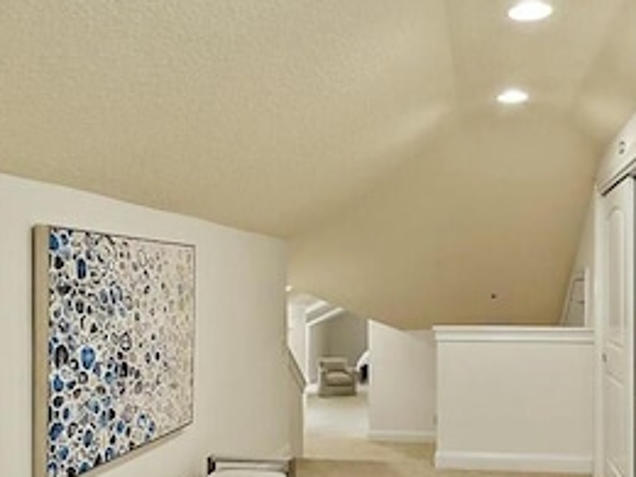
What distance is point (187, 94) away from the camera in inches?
97.1

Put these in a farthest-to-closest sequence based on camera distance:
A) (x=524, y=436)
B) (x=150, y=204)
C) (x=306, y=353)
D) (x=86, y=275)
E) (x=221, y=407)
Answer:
1. (x=306, y=353)
2. (x=524, y=436)
3. (x=221, y=407)
4. (x=150, y=204)
5. (x=86, y=275)

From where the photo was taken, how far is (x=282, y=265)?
18.0 ft

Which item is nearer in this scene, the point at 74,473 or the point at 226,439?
the point at 74,473

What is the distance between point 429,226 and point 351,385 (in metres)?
4.86

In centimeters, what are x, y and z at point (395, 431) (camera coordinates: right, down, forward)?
(70, 172, 661)

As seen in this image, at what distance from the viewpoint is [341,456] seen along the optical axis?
5.85m

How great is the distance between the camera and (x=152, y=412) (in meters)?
3.15

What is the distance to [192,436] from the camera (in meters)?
3.66

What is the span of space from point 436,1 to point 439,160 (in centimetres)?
249

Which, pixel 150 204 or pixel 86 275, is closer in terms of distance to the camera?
pixel 86 275

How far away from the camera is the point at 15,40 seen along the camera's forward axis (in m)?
1.76

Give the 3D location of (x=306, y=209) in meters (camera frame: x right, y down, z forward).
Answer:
(-0.05, -0.17, 4.81)

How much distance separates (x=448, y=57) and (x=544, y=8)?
743 mm

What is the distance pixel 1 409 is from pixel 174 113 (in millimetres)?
1045

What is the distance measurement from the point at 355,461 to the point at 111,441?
3124 millimetres

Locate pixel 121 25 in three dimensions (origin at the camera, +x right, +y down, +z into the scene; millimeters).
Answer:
(-456, -497, 1915)

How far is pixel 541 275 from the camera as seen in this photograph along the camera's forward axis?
620cm

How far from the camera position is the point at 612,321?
4.43 m

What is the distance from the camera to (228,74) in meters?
2.48

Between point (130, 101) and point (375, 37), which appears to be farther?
point (375, 37)

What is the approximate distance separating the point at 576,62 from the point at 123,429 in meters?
2.41

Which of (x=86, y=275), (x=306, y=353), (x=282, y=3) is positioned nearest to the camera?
(x=282, y=3)
